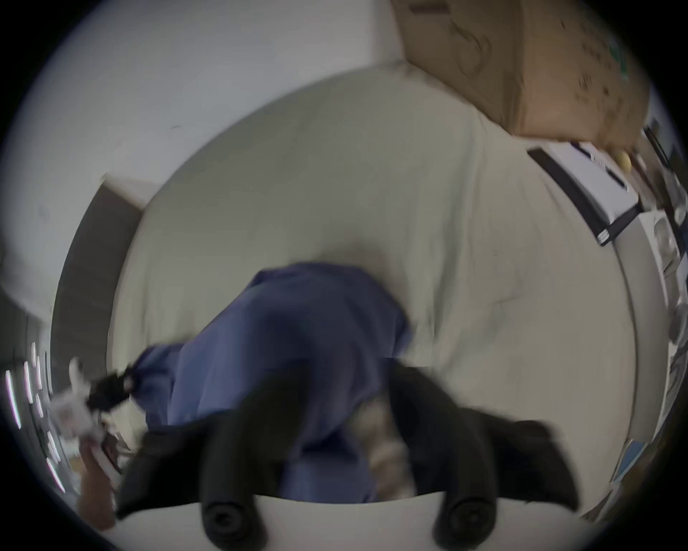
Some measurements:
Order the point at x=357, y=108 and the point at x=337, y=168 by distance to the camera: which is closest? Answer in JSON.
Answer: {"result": "point at x=337, y=168"}
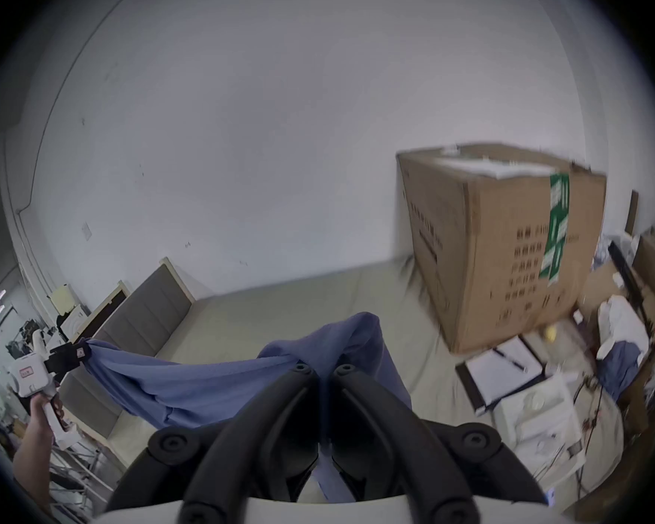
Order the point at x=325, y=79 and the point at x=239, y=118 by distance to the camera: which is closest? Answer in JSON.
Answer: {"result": "point at x=325, y=79"}
